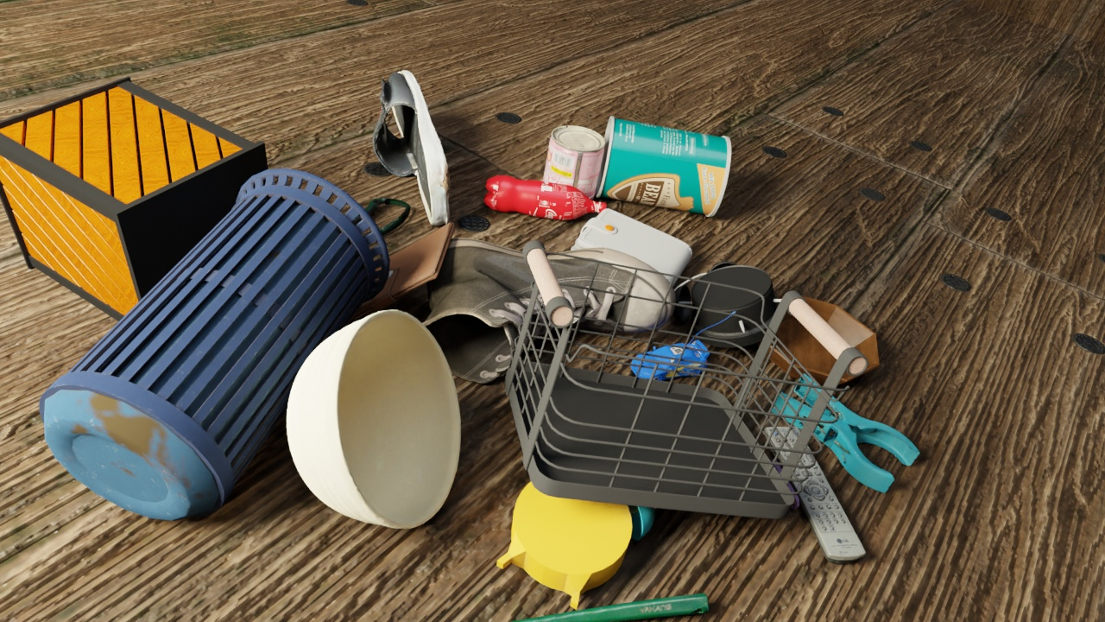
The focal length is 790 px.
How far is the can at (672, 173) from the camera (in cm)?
97.1
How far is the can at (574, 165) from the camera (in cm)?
96.2
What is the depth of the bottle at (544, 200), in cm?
92.3
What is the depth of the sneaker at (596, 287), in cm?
71.4
